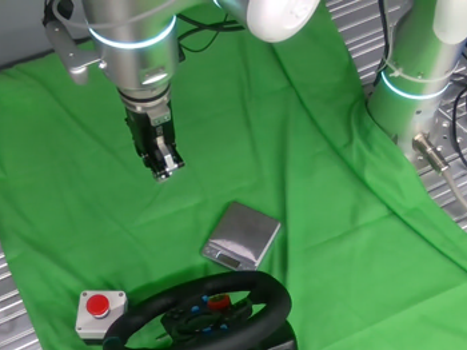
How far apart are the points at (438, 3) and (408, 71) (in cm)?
15.4
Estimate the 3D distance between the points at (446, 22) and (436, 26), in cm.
1.9
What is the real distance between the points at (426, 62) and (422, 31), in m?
0.059
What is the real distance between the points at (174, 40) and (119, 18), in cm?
9.1
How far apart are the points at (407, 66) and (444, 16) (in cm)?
13.1
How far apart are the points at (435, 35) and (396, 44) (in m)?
0.082
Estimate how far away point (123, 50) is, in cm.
69.6
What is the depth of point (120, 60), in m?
0.703
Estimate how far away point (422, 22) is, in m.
0.945
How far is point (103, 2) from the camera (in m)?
0.630
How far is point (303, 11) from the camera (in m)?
0.647
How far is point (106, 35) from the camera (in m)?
0.673
